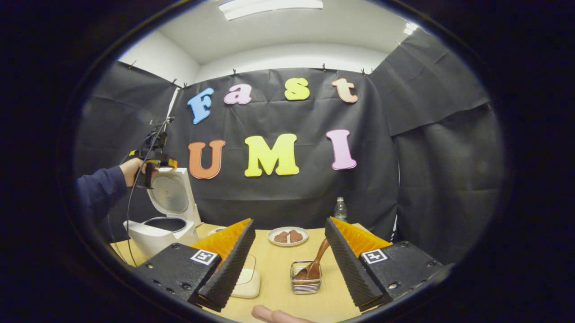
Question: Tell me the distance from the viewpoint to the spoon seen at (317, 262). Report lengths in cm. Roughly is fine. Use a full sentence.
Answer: The camera sees the spoon seen at (317, 262) at a depth of 27 cm.

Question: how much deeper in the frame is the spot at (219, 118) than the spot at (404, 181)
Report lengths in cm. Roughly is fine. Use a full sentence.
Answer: Taking the spot at (404, 181) as the reference, the spot at (219, 118) is farther away by 20 cm.

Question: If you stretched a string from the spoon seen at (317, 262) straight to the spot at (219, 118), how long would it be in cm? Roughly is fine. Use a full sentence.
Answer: The segment joining the spoon seen at (317, 262) and the spot at (219, 118) has a length of 110 cm.

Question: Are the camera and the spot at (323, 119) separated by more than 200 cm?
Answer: No.

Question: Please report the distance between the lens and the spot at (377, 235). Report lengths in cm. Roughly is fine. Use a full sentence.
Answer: From the viewpoint of this photo, the spot at (377, 235) is 81 cm away.

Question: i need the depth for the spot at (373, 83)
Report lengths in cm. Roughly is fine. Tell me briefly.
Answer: The spot at (373, 83) is at a depth of 91 cm.

